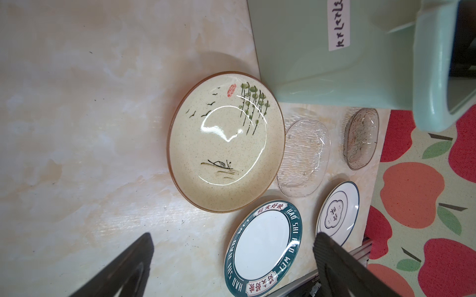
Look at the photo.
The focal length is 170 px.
(1) Along the direction of approach, how far does the plant drawing near x=255, y=103 lie ahead of the tips, in cm? Tell me briefly.
Solution: About 19.1 cm along the axis.
(2) In order to align with the plant drawing near x=255, y=103, should the arm translate left or right? Tell me briefly.
Solution: Right.
(3) If I want the jaws centered on the plant drawing near x=255, y=103 vertically in the wrist view, how far up or down do I go, in cm? Tell me briefly.
Solution: 2.8 cm up in the wrist view.
